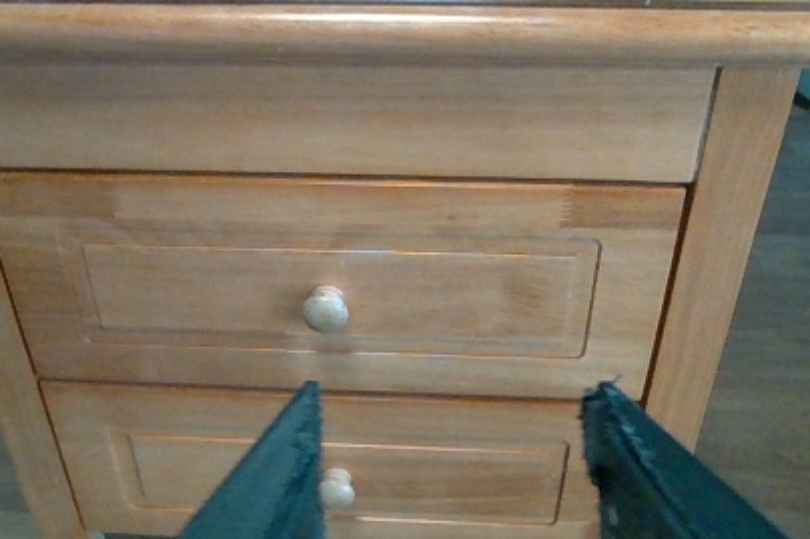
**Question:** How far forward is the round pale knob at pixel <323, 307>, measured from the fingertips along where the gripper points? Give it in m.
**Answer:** 0.286

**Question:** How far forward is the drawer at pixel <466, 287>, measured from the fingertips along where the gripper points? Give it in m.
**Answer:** 0.297

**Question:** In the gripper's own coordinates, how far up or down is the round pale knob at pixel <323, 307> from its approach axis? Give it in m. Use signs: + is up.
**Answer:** -0.194

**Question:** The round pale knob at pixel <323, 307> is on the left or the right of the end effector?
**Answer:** left

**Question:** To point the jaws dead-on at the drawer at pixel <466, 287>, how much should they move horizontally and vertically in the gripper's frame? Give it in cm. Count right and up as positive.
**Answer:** (+4.2, -18.8)

